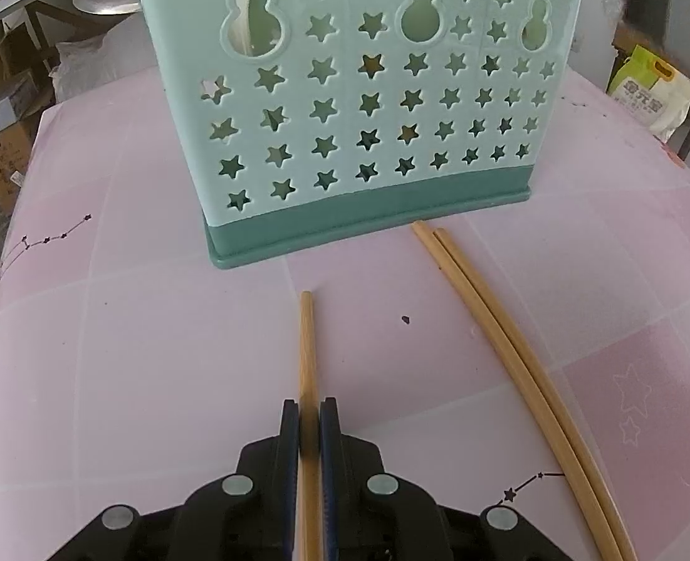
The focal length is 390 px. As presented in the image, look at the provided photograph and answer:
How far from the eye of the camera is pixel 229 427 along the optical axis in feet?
0.402

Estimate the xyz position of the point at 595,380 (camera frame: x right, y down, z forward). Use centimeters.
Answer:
(11.0, 4.0, 13.7)

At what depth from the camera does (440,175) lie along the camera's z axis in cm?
17.7

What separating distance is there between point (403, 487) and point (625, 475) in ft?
0.372

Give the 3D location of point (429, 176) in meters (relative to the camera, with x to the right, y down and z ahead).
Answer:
(0.040, -0.049, 0.175)

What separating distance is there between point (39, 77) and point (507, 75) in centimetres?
155.1

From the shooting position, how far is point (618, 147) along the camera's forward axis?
28.1 centimetres

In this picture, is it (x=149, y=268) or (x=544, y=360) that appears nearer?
(x=544, y=360)

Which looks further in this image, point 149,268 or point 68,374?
point 149,268

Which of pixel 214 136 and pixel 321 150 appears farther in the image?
pixel 321 150

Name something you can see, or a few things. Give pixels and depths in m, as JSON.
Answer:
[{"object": "wooden chopstick", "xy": [307, 351], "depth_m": 0.139}, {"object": "mint-green utensil basket", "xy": [359, 101], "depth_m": 0.134}, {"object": "pink table", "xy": [158, 320], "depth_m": 0.150}]

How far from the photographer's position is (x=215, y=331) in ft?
0.484

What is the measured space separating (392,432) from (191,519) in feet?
0.264

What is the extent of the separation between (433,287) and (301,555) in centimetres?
11.8

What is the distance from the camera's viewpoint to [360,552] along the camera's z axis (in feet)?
0.199

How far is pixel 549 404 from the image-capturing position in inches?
5.15

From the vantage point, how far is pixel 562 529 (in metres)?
0.099

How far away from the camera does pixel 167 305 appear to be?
0.155m
